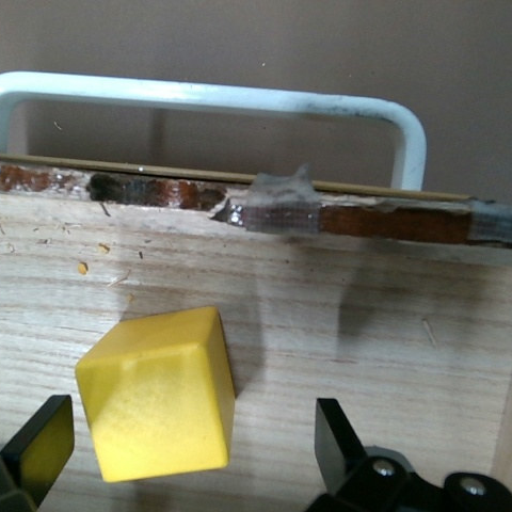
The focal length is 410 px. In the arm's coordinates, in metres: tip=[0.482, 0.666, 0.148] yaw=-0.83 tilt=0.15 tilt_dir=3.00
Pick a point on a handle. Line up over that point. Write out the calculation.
Handle: pixel (191, 94)
Where the gripper would land: (198, 407)
Offset right in the image ≈ 0.000 m
Offset up in the image ≈ 0.119 m
Image right, in the arm's axes = (cos(yaw), sin(yaw)) = (cos(-0.83), sin(-0.83)) = (0.675, -0.738)
Image up, in the arm's axes = (-sin(yaw), cos(yaw)) = (0.738, 0.675)
Move = offset right × image right + offset up × image up = 0.000 × (0.675, -0.738) + 0.119 × (0.738, 0.675) = (0.088, 0.080) m
New position = tip + move = (0.482, 0.666) + (0.088, 0.080) = (0.570, 0.746) m
Distance to move = √(0.088² + 0.080²) = 0.119 m
Lined up before moving (within 0.02 m)? 0.119 ≥ 0.02, so no
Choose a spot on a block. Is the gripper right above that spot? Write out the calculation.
Block: pixel (158, 396)
Where the gripper would land: (198, 407)
Offset right in the image ≈ -0.011 m
Offset up in the image ≈ 0.014 m
Image right, in the arm's axes = (cos(yaw), sin(yaw)) = (cos(-0.83), sin(-0.83)) = (0.675, -0.738)
Image up, in the arm's axes = (-sin(yaw), cos(yaw)) = (0.738, 0.675)
Move = offset right × image right + offset up × image up = -0.011 × (0.675, -0.738) + 0.014 × (0.738, 0.675) = (0.003, 0.018) m
New position = tip + move = (0.482, 0.666) + (0.003, 0.018) = (0.485, 0.684) m
Distance to move = √(0.003² + 0.018²) = 0.018 m
Lined up (within 0.02 m)? 0.018 < 0.02, so yes
